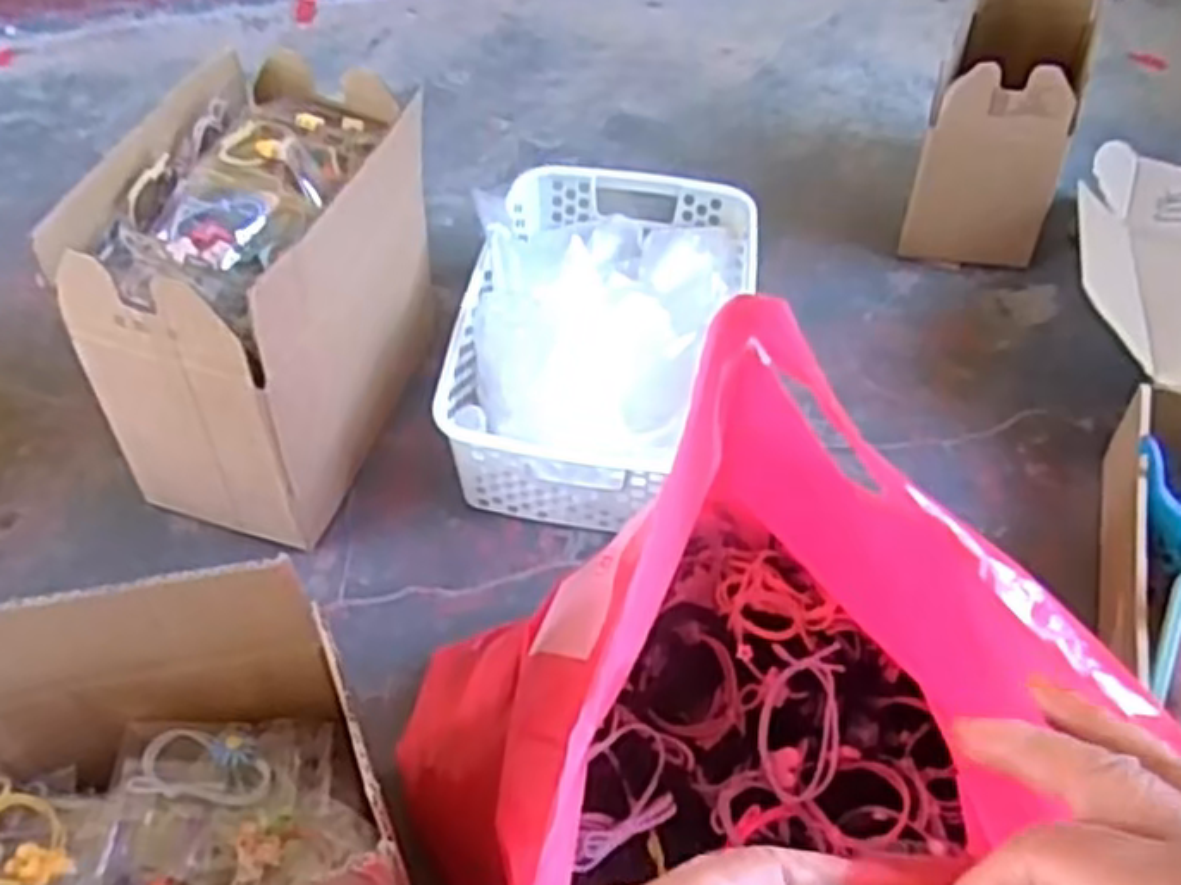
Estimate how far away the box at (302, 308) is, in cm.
74.9
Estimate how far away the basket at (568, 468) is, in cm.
81.8
